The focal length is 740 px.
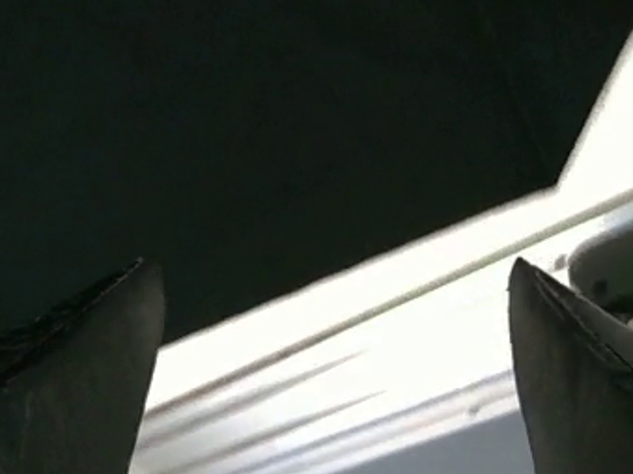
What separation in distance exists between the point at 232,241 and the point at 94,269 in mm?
71

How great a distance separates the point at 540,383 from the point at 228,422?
315mm

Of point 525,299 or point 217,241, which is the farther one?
point 217,241

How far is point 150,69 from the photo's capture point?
0.265 m

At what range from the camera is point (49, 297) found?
363mm

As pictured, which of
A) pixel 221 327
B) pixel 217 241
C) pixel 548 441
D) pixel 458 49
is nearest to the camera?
pixel 548 441

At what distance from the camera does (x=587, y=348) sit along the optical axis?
0.098 metres

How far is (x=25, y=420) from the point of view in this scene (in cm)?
9.4

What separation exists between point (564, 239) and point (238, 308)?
0.493 ft

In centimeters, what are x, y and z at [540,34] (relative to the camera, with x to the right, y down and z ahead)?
(7.3, -6.6, 23.3)

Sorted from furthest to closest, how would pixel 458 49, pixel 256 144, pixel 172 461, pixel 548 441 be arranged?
pixel 172 461 → pixel 256 144 → pixel 458 49 → pixel 548 441

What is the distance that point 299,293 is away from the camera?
0.337 meters

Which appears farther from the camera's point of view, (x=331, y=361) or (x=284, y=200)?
(x=331, y=361)

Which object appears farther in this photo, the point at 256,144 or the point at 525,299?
the point at 256,144

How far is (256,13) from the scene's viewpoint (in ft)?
0.799

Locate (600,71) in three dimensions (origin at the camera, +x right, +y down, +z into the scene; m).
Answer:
(0.096, -0.056, 0.239)

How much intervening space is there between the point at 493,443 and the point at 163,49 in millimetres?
263

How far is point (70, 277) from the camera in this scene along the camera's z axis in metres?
0.350

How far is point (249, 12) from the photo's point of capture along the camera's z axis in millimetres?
243

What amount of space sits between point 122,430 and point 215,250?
19.5cm

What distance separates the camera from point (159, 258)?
331 mm

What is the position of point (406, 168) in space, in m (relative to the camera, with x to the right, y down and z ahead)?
(0.034, -0.026, 0.278)

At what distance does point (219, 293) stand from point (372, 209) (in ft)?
0.293
